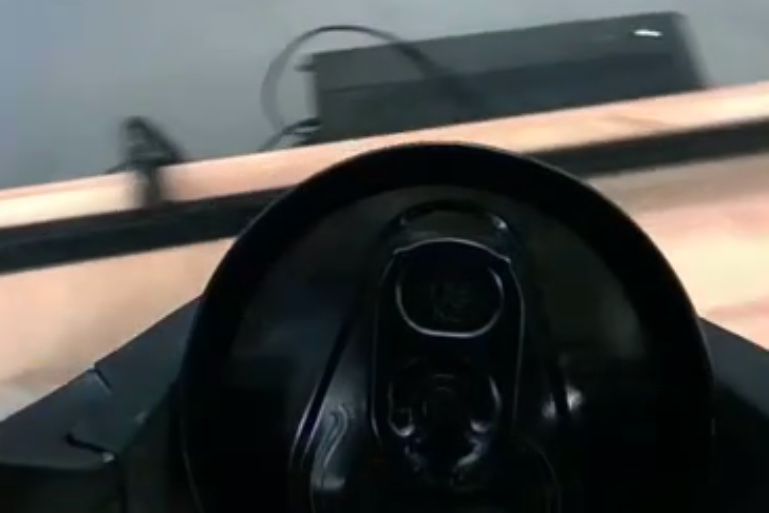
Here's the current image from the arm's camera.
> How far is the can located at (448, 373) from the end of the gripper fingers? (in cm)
4 cm
